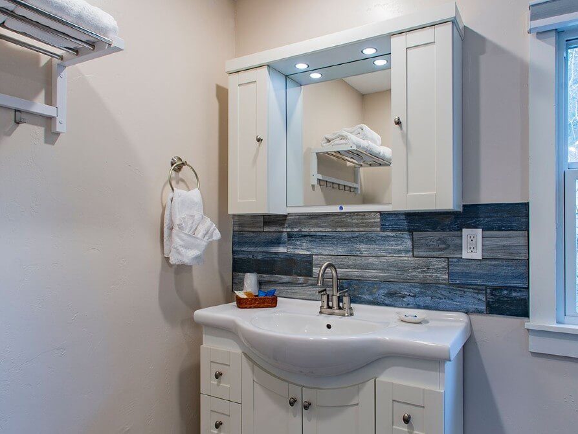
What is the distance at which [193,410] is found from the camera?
1943 millimetres

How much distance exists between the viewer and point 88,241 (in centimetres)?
157

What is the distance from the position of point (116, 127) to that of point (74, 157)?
19cm

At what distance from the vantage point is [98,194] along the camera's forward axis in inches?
62.6

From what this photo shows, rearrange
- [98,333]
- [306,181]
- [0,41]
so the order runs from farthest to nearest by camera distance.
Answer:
[306,181]
[98,333]
[0,41]

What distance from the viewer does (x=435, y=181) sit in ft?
4.93

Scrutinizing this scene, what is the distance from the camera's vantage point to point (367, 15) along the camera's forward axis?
5.84 feet

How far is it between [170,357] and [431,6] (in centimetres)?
163

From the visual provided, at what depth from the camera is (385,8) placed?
5.69 ft

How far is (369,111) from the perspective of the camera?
5.62 feet

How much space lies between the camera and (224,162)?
2.08 metres

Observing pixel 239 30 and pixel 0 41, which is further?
pixel 239 30

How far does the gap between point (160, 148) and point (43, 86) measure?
1.46ft

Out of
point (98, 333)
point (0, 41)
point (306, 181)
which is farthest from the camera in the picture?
point (306, 181)

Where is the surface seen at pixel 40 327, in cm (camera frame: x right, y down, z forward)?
(-73, 33, 144)

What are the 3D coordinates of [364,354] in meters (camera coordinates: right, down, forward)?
(0.21, 0.38, 1.29)

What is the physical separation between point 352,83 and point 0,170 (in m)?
1.19

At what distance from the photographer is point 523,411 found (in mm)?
1466

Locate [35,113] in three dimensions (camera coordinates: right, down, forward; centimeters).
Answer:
(-72, -30, 140)

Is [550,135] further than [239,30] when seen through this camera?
No

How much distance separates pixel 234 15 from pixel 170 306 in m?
1.33

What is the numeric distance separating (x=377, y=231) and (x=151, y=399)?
3.43 feet
